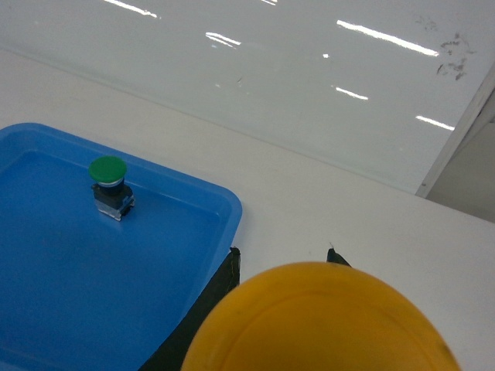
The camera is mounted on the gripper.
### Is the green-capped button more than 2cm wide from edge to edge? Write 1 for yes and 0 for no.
1

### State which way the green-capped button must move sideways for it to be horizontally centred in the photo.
right

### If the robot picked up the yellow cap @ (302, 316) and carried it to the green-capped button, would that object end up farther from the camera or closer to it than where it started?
farther

